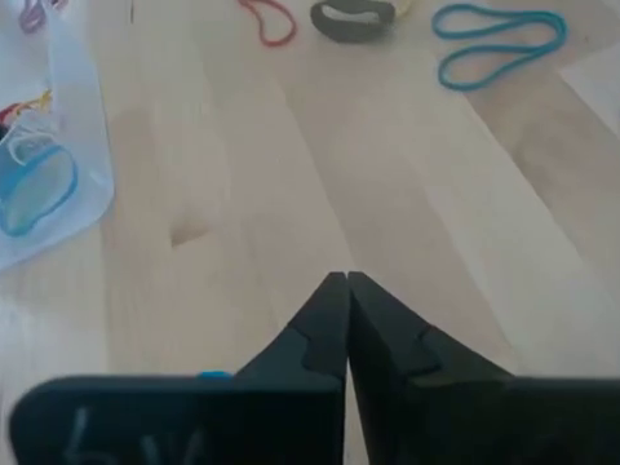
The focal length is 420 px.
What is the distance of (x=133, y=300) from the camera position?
0.762 feet

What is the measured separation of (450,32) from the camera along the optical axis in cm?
26.1

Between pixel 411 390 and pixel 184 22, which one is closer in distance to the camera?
pixel 411 390

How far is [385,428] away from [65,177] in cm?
29.1

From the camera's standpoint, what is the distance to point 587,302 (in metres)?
0.173

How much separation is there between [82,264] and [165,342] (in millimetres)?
85

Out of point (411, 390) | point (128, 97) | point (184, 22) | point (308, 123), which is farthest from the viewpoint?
point (184, 22)

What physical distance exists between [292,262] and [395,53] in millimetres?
151

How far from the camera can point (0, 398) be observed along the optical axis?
22.7cm

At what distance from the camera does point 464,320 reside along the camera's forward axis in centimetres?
18.3

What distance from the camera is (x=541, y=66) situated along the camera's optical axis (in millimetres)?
232

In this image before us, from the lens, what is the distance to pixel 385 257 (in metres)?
0.206

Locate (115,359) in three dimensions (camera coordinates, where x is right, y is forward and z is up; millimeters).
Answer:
(-102, 219, -67)

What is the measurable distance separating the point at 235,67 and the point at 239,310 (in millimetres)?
180

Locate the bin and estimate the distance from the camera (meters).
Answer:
(74, 142), 0.301 meters

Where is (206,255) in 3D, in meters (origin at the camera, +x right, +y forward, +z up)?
(-0.058, 0.233, -0.013)

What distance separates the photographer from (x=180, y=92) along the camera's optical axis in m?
0.303

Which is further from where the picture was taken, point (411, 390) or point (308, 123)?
point (308, 123)
